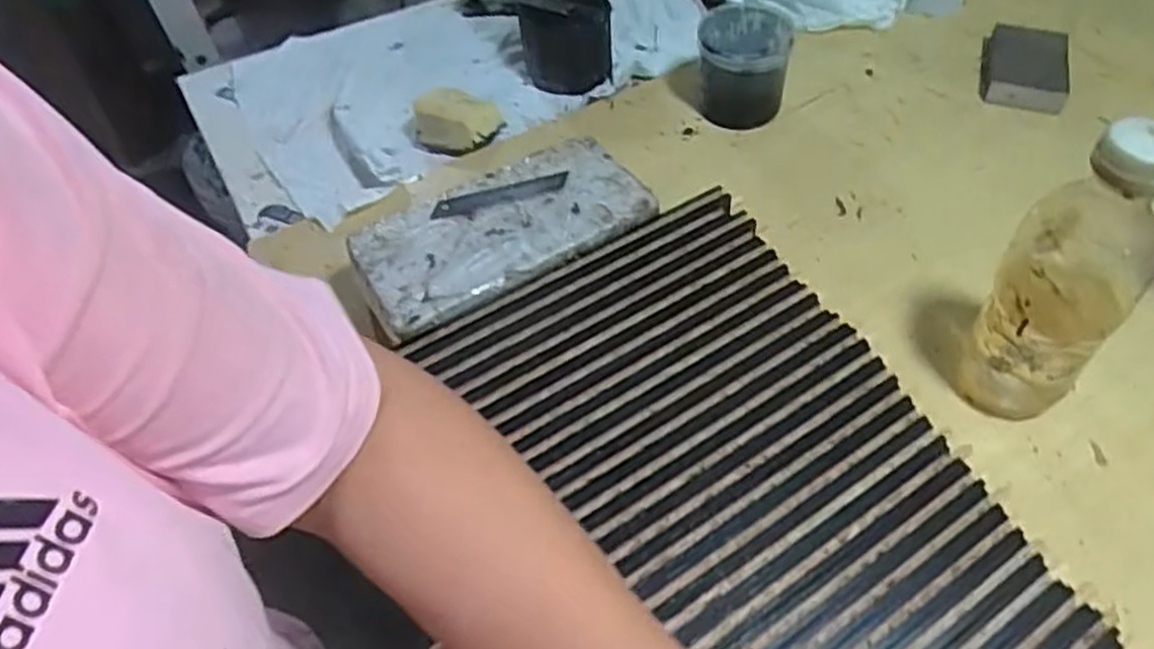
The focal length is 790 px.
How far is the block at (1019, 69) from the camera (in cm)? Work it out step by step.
Edge pixels: (979, 69), (1069, 69)
Actual size ~ 8.7 cm
Size in the image = 1069 - 979 = 90 px
Distance from the camera = focal length * actual size / size in the image = 790 * 8.7 / 90 = 76.4 cm
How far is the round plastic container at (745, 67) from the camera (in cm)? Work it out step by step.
Edge pixels: (745, 4), (745, 130)
Actual size ~ 11.5 cm
Size in the image = 130 - 4 = 126 px
Distance from the camera = focal length * actual size / size in the image = 790 * 11.5 / 126 = 72.1 cm
